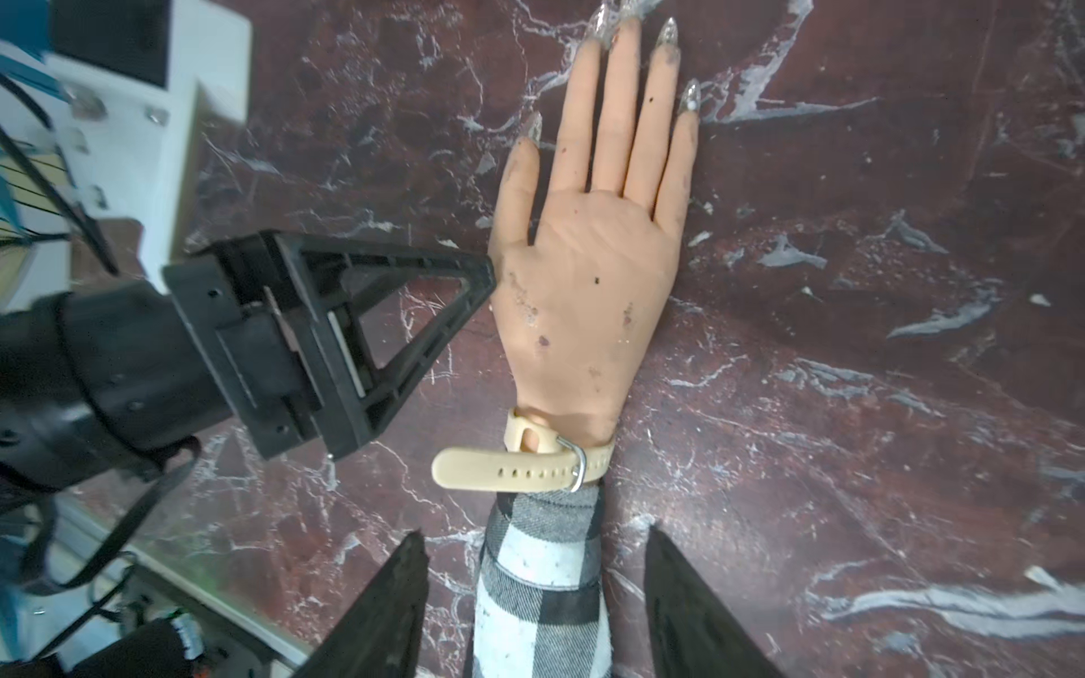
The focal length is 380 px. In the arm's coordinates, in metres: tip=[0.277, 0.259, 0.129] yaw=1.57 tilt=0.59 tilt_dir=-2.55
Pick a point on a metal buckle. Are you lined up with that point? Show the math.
Metal buckle: pixel (577, 467)
Going straight down, the gripper lands at: (596, 461)
Offset right in the image: about -0.006 m
Offset up in the image: about -0.001 m
Image right, in the arm's axes = (cos(yaw), sin(yaw)) = (cos(1.57), sin(1.57)) = (0.001, 1.000)
Image up, in the arm's axes = (-sin(yaw), cos(yaw)) = (-1.000, 0.001)
Move = offset right * image right + offset up * image up = -0.006 * (0.001, 1.000) + (-0.001) * (-1.000, 0.001) = (0.001, -0.006) m
Goal = tip + move = (0.277, 0.259) + (0.001, -0.006) = (0.278, 0.253) m
Distance to move = sqrt(0.001^2 + (-0.006)^2) = 0.006 m
Lined up (within 0.02 m)? 0.006 < 0.02, so yes
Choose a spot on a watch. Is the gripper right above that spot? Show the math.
Watch: pixel (524, 467)
Going straight down, the gripper lands at: (596, 461)
Offset right in the image: about -0.021 m
Offset up in the image: about 0.004 m
Image right, in the arm's axes = (cos(yaw), sin(yaw)) = (cos(1.57), sin(1.57)) = (0.001, 1.000)
Image up, in the arm's axes = (-sin(yaw), cos(yaw)) = (-1.000, 0.001)
Move = offset right * image right + offset up * image up = -0.021 * (0.001, 1.000) + 0.004 * (-1.000, 0.001) = (-0.004, -0.021) m
Goal = tip + move = (0.277, 0.259) + (-0.004, -0.021) = (0.273, 0.238) m
Distance to move = sqrt((-0.004)^2 + (-0.021)^2) = 0.021 m
Lined up (within 0.02 m)? 0.021 >= 0.02, so no
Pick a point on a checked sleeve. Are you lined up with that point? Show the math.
Checked sleeve: pixel (546, 586)
Going straight down, the gripper lands at: (596, 461)
Offset right in the image: about -0.018 m
Offset up in the image: about -0.047 m
Image right, in the arm's axes = (cos(yaw), sin(yaw)) = (cos(1.57), sin(1.57)) = (0.001, 1.000)
Image up, in the arm's axes = (-sin(yaw), cos(yaw)) = (-1.000, 0.001)
Move = offset right * image right + offset up * image up = -0.018 * (0.001, 1.000) + (-0.047) * (-1.000, 0.001) = (0.047, -0.018) m
Goal = tip + move = (0.277, 0.259) + (0.047, -0.018) = (0.324, 0.241) m
Distance to move = sqrt(0.047^2 + (-0.018)^2) = 0.050 m
Lined up (within 0.02 m)? 0.050 >= 0.02, so no
